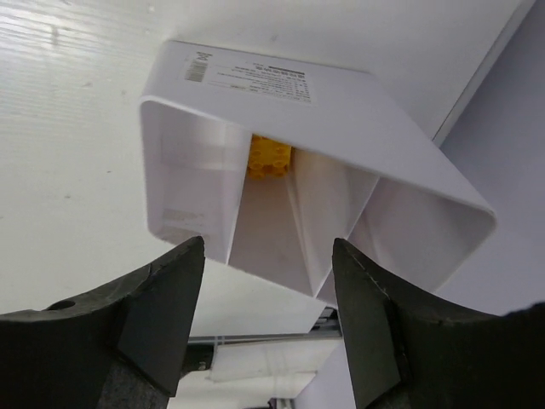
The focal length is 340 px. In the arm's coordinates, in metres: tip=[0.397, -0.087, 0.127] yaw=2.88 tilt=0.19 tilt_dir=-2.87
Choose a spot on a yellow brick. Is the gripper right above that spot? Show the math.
Yellow brick: pixel (269, 158)
Going straight down, the gripper lands at: (245, 112)
Offset right in the picture ≈ 0.013 m
Offset up in the picture ≈ -0.023 m
Picture right, in the arm's axes = (cos(yaw), sin(yaw)) = (cos(2.88), sin(2.88)) = (-0.966, 0.259)
Picture up, in the arm's axes = (-sin(yaw), cos(yaw)) = (-0.259, -0.966)
Move = offset right × picture right + offset up × picture up = 0.013 × (-0.966, 0.259) + (-0.023) × (-0.259, -0.966) = (-0.007, 0.026) m
New position = tip + move = (0.397, -0.087) + (-0.007, 0.026) = (0.390, -0.061) m
Length of the move = √((-0.007)² + 0.026²) = 0.027 m
Lined up (within 0.02 m)? 0.027 ≥ 0.02, so no
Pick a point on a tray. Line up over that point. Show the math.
Tray: pixel (255, 89)
Going straight down, the gripper lands at: (245, 112)
Offset right in the picture ≈ 0.004 m
Offset up in the picture ≈ 0.042 m
Picture right, in the arm's axes = (cos(yaw), sin(yaw)) = (cos(2.88), sin(2.88)) = (-0.966, 0.259)
Picture up, in the arm's axes = (-sin(yaw), cos(yaw)) = (-0.259, -0.966)
Move = offset right × picture right + offset up × picture up = 0.004 × (-0.966, 0.259) + 0.042 × (-0.259, -0.966) = (-0.015, -0.040) m
New position = tip + move = (0.397, -0.087) + (-0.015, -0.040) = (0.382, -0.127) m
Length of the move = √((-0.015)² + (-0.040)²) = 0.043 m
Lined up before the move (within 0.02 m)? 0.043 ≥ 0.02, so no
